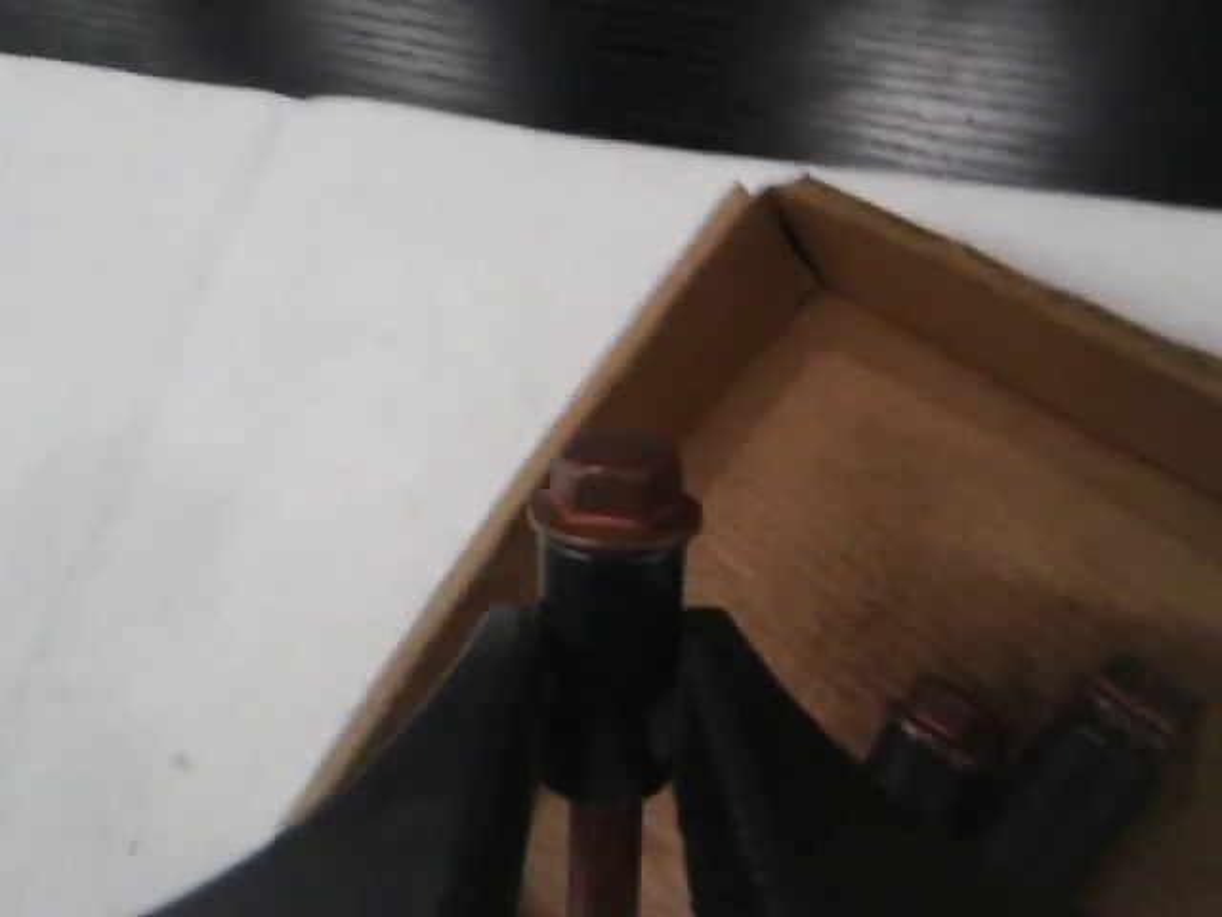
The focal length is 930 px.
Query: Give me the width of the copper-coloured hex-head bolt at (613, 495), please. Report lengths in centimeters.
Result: 1.7
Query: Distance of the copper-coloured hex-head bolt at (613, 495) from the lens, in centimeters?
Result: 10.1
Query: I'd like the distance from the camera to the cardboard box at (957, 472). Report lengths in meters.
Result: 0.188
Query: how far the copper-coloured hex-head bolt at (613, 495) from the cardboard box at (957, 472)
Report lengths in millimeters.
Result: 111
